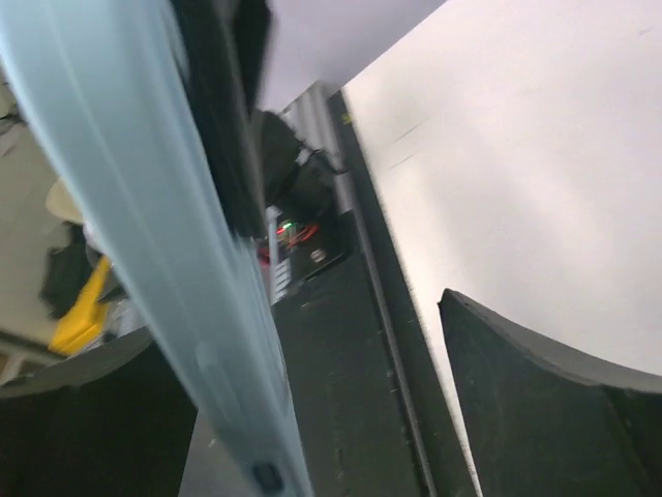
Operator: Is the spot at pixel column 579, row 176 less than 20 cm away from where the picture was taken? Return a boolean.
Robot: False
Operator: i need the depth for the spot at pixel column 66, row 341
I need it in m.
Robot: Roughly 2.081 m
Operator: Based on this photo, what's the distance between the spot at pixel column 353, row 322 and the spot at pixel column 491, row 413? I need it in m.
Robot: Roughly 0.279 m
